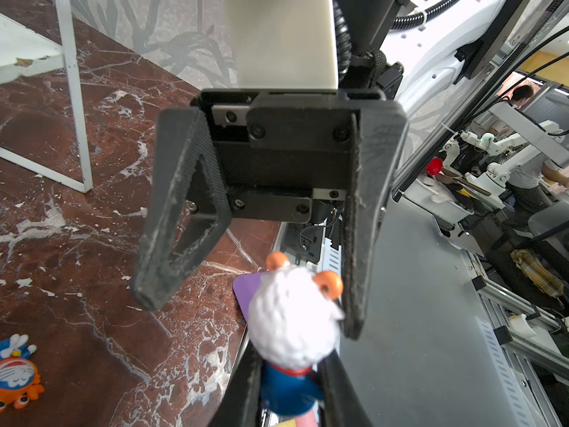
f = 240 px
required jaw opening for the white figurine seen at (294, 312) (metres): 0.029
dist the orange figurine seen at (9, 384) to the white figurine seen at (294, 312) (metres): 0.248
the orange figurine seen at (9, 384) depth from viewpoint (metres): 0.173
